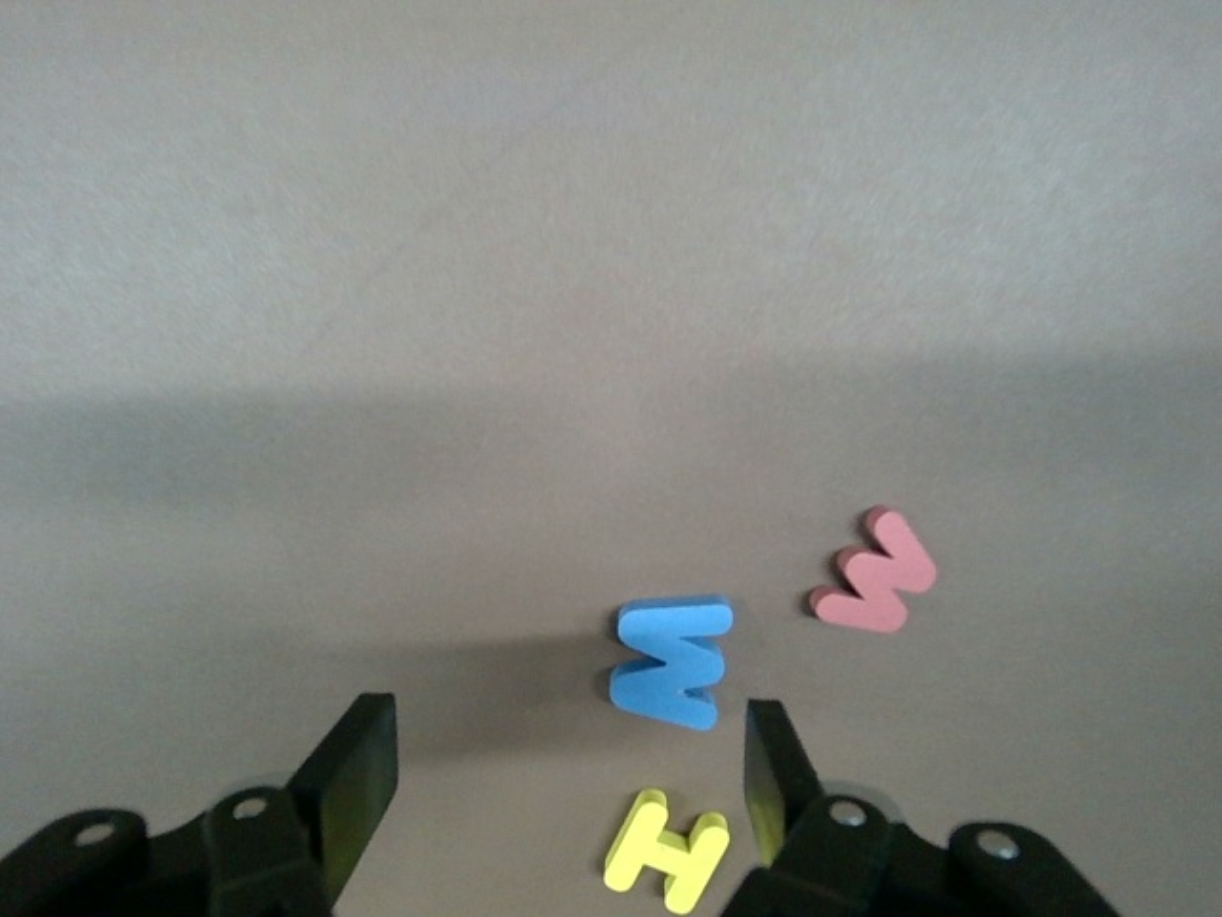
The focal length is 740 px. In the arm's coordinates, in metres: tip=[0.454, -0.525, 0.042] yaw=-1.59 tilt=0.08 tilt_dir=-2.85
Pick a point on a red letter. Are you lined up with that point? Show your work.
Red letter: at (875, 570)
Spot straight below the gripper: (576, 652)
Gap right in the image ≈ 0.084 m
Gap up in the image ≈ 0.025 m
Image right, in the arm's axes = (cos(yaw), sin(yaw)) = (cos(-1.59), sin(-1.59)) = (-0.019, -1.000)
Image up, in the arm's axes = (-sin(yaw), cos(yaw)) = (1.000, -0.019)
Move = gap right * image right + gap up * image up = 0.084 * (-0.019, -1.000) + 0.025 * (1.000, -0.019) = (0.023, -0.084) m
New position = tip + move = (0.454, -0.525) + (0.023, -0.084) = (0.477, -0.609) m
Distance to move = sqrt(0.023^2 + (-0.084)^2) = 0.087 m
Lined up (within 0.02 m)? 0.087 >= 0.02, so no
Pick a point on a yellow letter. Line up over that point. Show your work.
Yellow letter: at (669, 851)
Spot straight below the gripper: (576, 652)
Gap right in the image ≈ 0.026 m
Gap up in the image ≈ -0.061 m
Image right, in the arm's axes = (cos(yaw), sin(yaw)) = (cos(-1.59), sin(-1.59)) = (-0.019, -1.000)
Image up, in the arm's axes = (-sin(yaw), cos(yaw)) = (1.000, -0.019)
Move = gap right * image right + gap up * image up = 0.026 * (-0.019, -1.000) + (-0.061) * (1.000, -0.019) = (-0.061, -0.025) m
New position = tip + move = (0.454, -0.525) + (-0.061, -0.025) = (0.393, -0.550) m
Distance to move = sqrt((-0.061)^2 + (-0.025)^2) = 0.066 m
Lined up before moving (within 0.02 m)? 0.066 >= 0.02, so no
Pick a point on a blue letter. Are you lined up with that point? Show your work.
Blue letter: at (673, 661)
Spot straight below the gripper: (576, 652)
Gap right in the image ≈ 0.027 m
Gap up in the image ≈ 0.000 m
Image right, in the arm's axes = (cos(yaw), sin(yaw)) = (cos(-1.59), sin(-1.59)) = (-0.019, -1.000)
Image up, in the arm's axes = (-sin(yaw), cos(yaw)) = (1.000, -0.019)
Move = gap right * image right + gap up * image up = 0.027 * (-0.019, -1.000) + 0.000 * (1.000, -0.019) = (-0.001, -0.027) m
New position = tip + move = (0.454, -0.525) + (-0.001, -0.027) = (0.453, -0.552) m
Distance to move = sqrt((-0.001)^2 + (-0.027)^2) = 0.027 m
Lined up (within 0.02 m)? 0.027 >= 0.02, so no
